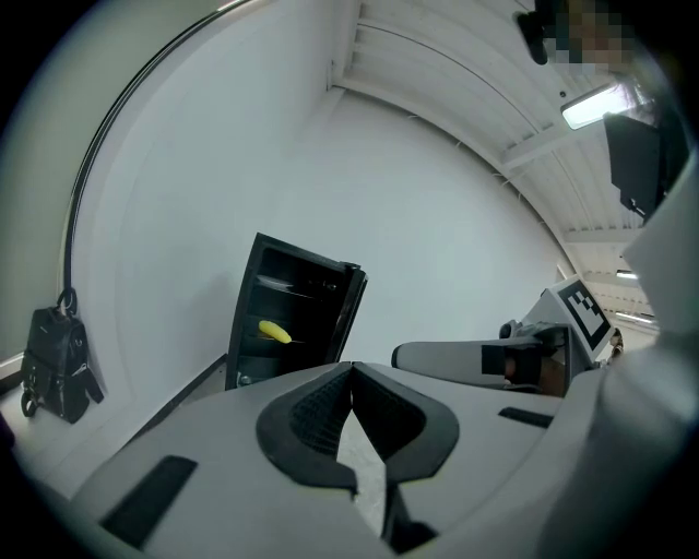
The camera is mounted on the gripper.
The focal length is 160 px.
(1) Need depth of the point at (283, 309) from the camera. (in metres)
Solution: about 0.817 metres
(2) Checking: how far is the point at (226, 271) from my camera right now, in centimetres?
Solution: about 87.7 centimetres
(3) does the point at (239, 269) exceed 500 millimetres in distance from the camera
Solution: yes
